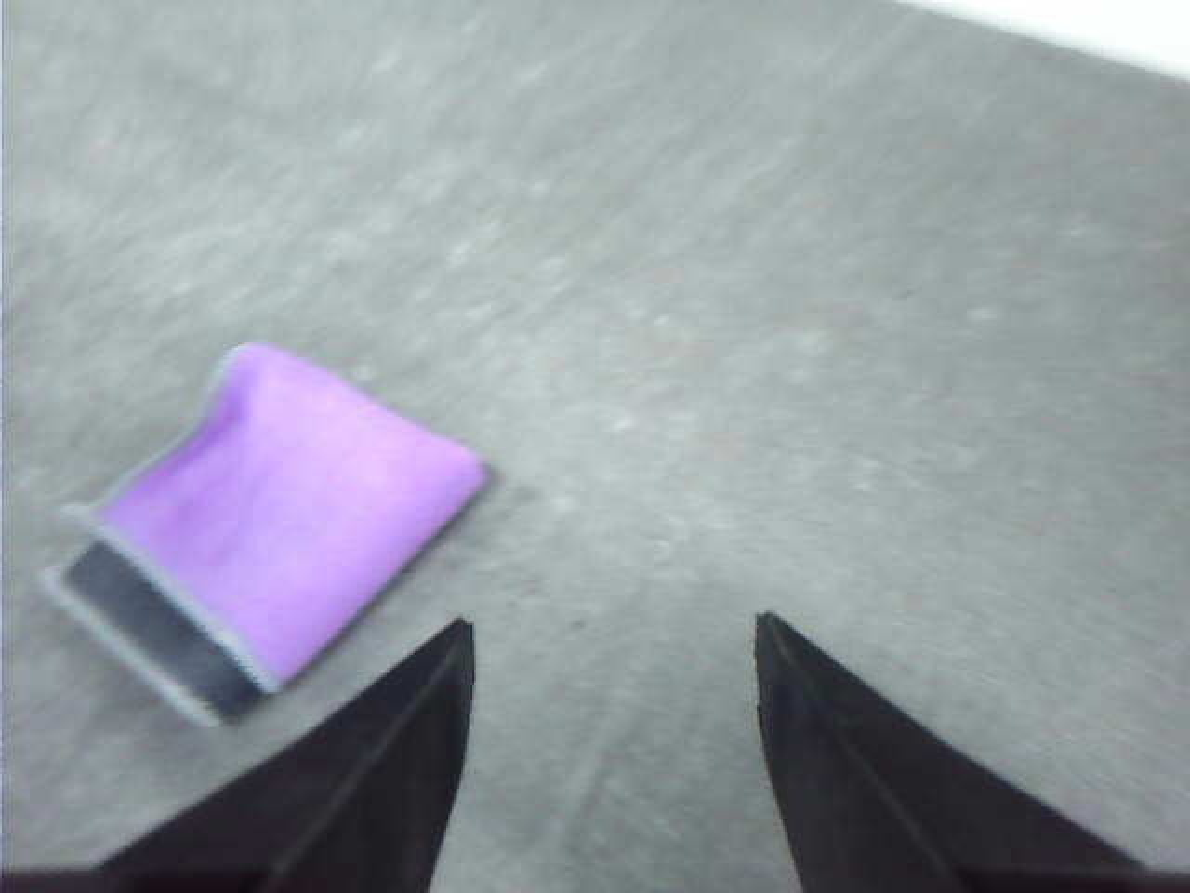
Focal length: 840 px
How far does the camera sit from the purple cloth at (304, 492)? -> Looks like 13.4 in.
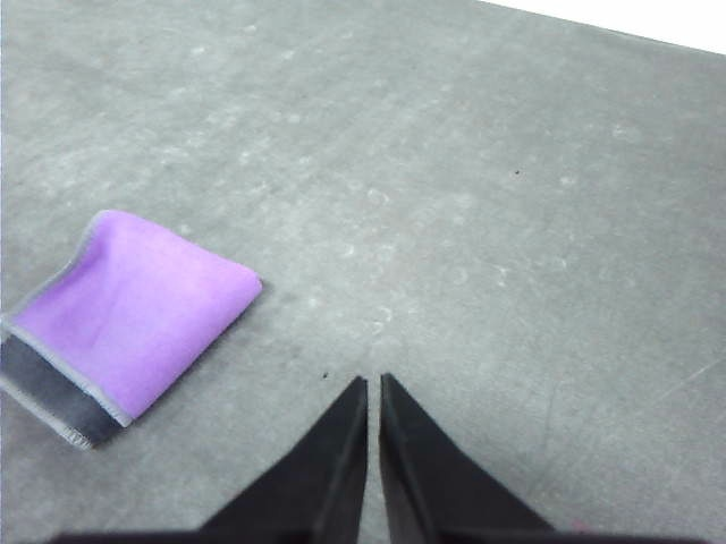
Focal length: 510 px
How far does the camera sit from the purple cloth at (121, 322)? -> Looks like 12.4 in.
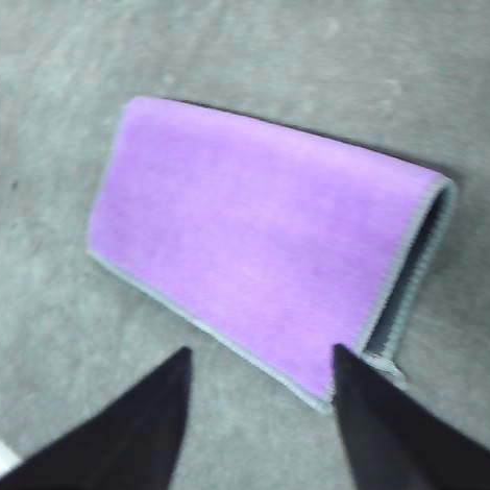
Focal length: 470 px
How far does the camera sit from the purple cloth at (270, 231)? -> Looks like 10.6 in.
